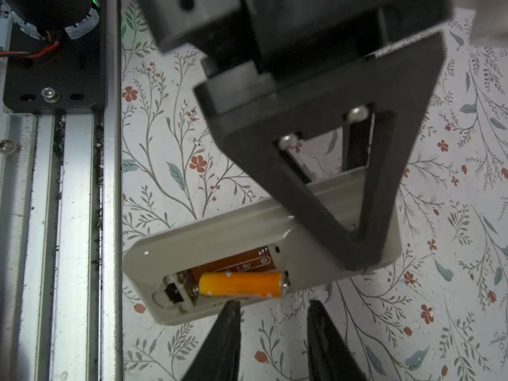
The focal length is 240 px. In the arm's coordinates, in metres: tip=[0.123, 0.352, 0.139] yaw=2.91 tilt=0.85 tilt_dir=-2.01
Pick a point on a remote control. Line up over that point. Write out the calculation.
Remote control: at (224, 235)
Going straight down, the gripper lands at: (265, 309)
Offset right in the picture ≈ -0.020 m
Offset up in the picture ≈ 0.029 m
Picture right, in the arm's axes = (cos(yaw), sin(yaw)) = (cos(2.91), sin(2.91)) = (-0.973, 0.230)
Picture up, in the arm's axes = (-sin(yaw), cos(yaw)) = (-0.230, -0.973)
Move = offset right × picture right + offset up × picture up = -0.020 × (-0.973, 0.230) + 0.029 × (-0.230, -0.973) = (0.013, -0.033) m
Goal = tip + move = (0.123, 0.352) + (0.013, -0.033) = (0.136, 0.319) m
Distance to move = √(0.013² + (-0.033)²) = 0.035 m
Lined up before moving (within 0.02 m)? 0.035 ≥ 0.02, so no
